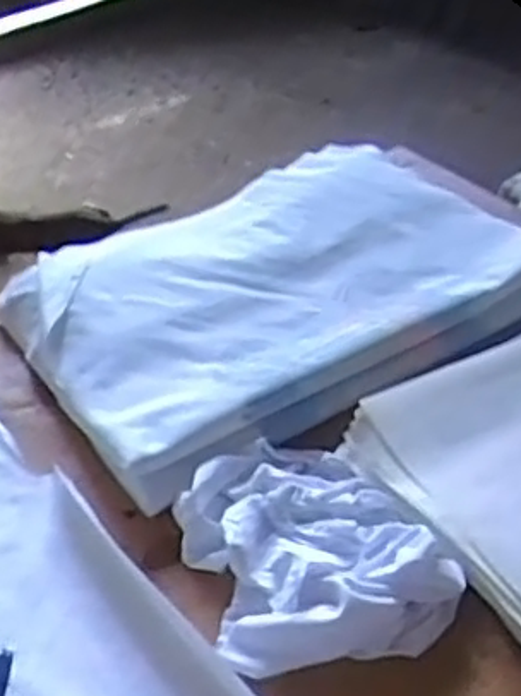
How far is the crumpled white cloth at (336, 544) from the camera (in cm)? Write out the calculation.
Opposite edges: (183, 562), (458, 564)
Physical size: about 23.2 cm
Apparent size = sqrt((458 - 183)^2 + (564 - 562)^2) = 275 px
Focal length: about 990 px
Depth = focal length * physical size / apparent size = 990 * 23.2 / 275 = 83.5 cm
